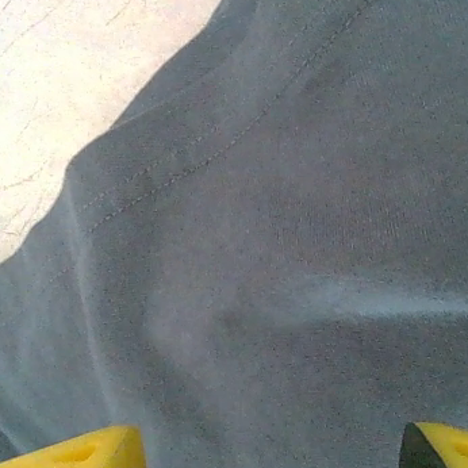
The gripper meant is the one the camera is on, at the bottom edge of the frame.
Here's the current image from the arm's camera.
What translation of the gripper, in its own frame, lands the fingertips on the shirt seen at (x=379, y=196) in cm? Reply in plain English.
To touch the shirt seen at (x=379, y=196), the robot must shift its gripper 2.3 cm to the right, 3.3 cm up and 4.0 cm forward.
